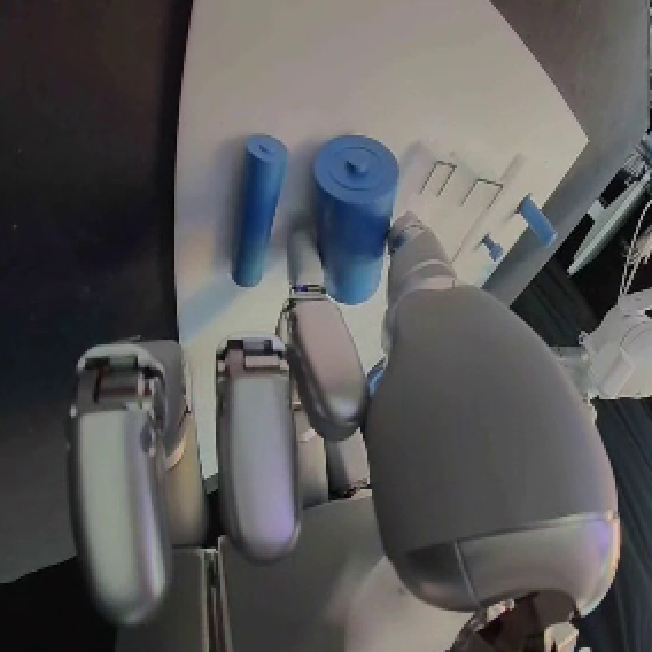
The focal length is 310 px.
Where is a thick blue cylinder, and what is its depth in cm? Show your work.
Pixel: (354, 216)
Endpoints: (315, 220), (391, 220)
Size in pixels = 391 - 315 = 76 px
True size ≈ 2.8 cm
Distance from the camera = focal length × true size / size in pixels = 310 × 2.8 / 76 = 11.4 cm
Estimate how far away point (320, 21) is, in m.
0.08
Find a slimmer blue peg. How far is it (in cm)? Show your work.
Pixel: (255, 210)
Endpoints: (249, 284), (268, 136)
Size in pixels = √((268 - 249)² + (284 - 136)²) = 149 px
True size ≈ 4.8 cm
Distance from the camera = focal length × true size / size in pixels = 310 × 4.8 / 149 = 10.0 cm
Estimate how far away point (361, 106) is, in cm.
11.3
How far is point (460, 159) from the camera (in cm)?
17.5
